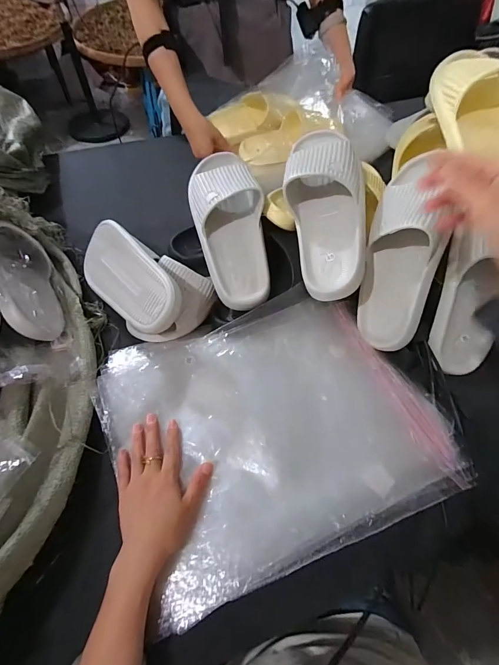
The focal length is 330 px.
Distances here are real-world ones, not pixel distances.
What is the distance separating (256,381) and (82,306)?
0.971ft

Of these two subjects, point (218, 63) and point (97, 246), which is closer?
point (97, 246)

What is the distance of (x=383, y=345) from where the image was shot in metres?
0.489

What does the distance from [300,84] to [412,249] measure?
1.900ft

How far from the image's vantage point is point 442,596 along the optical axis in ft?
3.319

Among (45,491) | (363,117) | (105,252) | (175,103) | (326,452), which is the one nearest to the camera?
(45,491)

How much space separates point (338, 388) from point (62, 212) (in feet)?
2.099

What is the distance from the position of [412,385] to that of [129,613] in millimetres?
428

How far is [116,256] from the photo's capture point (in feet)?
1.740

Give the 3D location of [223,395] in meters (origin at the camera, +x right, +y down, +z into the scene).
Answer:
(-0.037, 0.088, 0.466)

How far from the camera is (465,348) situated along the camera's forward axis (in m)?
0.486

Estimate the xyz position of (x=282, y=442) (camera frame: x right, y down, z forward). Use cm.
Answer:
(4.3, 14.3, 43.2)

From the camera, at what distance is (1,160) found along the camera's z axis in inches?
23.09

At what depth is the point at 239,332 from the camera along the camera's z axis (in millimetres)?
505

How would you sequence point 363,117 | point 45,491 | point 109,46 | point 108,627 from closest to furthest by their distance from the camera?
point 108,627
point 45,491
point 363,117
point 109,46

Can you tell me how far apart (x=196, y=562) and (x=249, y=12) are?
0.969m

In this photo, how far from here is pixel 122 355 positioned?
0.501 m

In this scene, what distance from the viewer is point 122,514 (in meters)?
0.374

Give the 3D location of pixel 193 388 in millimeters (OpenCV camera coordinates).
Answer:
(-80, 80, 470)

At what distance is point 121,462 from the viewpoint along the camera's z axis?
1.358ft

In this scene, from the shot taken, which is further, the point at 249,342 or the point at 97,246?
the point at 97,246

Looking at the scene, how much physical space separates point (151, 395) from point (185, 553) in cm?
19.2

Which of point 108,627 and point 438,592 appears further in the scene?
point 438,592
